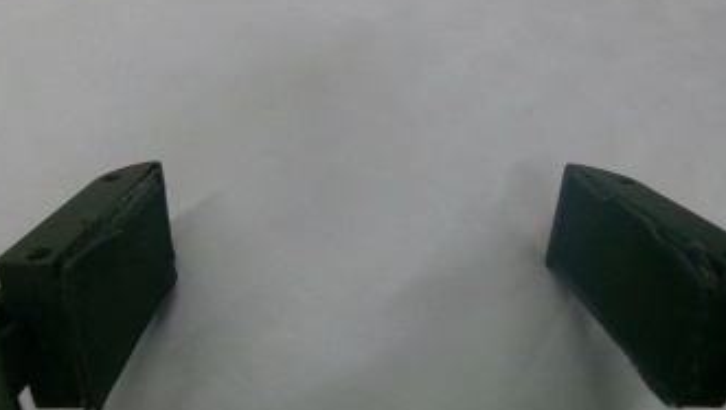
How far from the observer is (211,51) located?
12.3 cm

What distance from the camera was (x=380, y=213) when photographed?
109mm

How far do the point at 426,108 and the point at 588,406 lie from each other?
0.244ft

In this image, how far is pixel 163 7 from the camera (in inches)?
5.05

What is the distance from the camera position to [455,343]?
98mm

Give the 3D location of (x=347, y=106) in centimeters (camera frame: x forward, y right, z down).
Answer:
(12.0, -0.4, -2.5)

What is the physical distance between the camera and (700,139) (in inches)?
4.91

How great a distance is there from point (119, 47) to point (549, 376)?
12.9cm

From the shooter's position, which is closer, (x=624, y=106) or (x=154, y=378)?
(x=154, y=378)

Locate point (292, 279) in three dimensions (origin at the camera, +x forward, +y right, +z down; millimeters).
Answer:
(101, -15, 16)

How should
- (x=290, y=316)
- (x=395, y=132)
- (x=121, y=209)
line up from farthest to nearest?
(x=395, y=132), (x=290, y=316), (x=121, y=209)

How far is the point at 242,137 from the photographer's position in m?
0.114

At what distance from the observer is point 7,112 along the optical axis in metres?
0.111

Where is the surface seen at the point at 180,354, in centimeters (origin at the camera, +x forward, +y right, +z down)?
(9.2, -3.6, 3.0)

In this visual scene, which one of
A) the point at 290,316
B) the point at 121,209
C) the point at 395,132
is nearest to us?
the point at 121,209

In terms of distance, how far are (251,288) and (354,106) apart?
0.170 feet

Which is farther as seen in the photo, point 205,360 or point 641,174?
point 641,174

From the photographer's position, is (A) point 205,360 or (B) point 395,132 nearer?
(A) point 205,360

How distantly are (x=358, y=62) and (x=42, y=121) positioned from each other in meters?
0.080

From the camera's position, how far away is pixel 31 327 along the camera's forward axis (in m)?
0.060

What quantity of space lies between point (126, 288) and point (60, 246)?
0.048 feet

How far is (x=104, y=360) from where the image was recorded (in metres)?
0.067

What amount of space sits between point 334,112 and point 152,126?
45 millimetres
